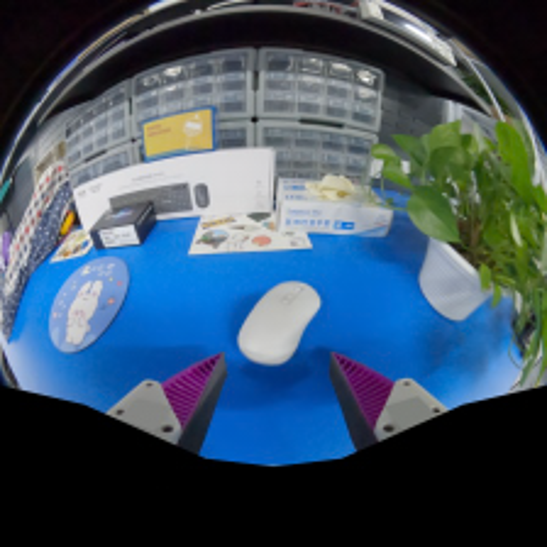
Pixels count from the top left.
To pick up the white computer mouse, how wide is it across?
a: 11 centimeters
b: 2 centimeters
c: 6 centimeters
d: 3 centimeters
c
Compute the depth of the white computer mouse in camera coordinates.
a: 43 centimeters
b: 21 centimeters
b
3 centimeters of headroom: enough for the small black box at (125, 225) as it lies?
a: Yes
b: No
b
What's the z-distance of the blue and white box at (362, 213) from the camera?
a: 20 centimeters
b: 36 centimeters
b
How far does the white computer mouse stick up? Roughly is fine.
3 centimeters
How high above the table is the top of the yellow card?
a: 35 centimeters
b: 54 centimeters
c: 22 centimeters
c
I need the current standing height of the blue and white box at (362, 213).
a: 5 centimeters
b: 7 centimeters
b
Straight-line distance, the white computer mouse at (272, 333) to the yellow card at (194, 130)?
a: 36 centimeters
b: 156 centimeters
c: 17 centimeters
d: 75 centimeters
a
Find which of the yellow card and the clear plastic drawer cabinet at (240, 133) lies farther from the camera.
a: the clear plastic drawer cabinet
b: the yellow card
a
